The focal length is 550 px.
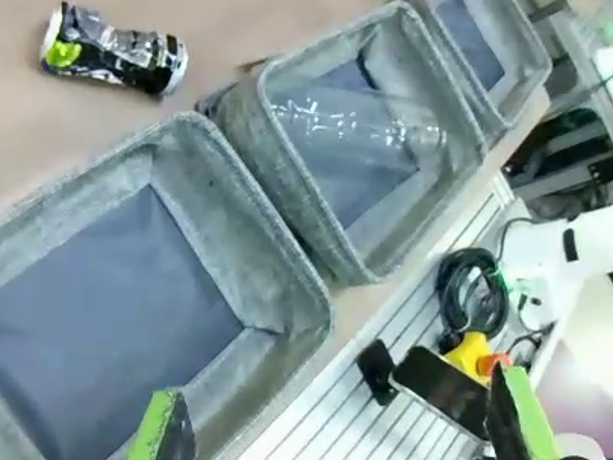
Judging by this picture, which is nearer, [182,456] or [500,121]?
[182,456]

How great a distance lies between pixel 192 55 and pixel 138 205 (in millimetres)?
178

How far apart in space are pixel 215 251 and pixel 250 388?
0.408 ft

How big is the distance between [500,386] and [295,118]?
47.7cm

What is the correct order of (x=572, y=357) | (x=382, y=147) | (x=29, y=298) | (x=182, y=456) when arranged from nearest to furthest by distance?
(x=182, y=456) < (x=29, y=298) < (x=382, y=147) < (x=572, y=357)

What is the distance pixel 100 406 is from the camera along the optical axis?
0.395m

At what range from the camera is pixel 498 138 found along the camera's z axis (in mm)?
695

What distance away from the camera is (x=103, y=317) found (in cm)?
41.3

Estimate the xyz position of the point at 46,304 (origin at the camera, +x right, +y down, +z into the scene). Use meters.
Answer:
(-0.199, 0.057, 0.386)

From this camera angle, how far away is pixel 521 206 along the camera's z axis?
42.44 inches

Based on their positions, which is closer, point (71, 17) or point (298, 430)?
point (71, 17)

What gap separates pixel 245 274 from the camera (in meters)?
0.487

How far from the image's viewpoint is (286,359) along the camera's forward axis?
0.456m

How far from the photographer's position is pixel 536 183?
6.832 ft

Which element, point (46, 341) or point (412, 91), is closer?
point (46, 341)

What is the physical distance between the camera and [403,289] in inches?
32.48

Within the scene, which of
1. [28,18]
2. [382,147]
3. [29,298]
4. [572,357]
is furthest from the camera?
[572,357]

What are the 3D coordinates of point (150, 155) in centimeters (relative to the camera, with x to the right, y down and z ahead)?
(-13.3, -6.5, 45.4)

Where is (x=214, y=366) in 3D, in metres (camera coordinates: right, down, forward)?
(-0.079, 0.119, 0.459)

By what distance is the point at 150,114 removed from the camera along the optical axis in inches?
19.14

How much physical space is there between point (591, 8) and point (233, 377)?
6.390 feet

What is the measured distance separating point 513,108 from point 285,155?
46.8cm

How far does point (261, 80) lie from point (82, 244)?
0.650 feet
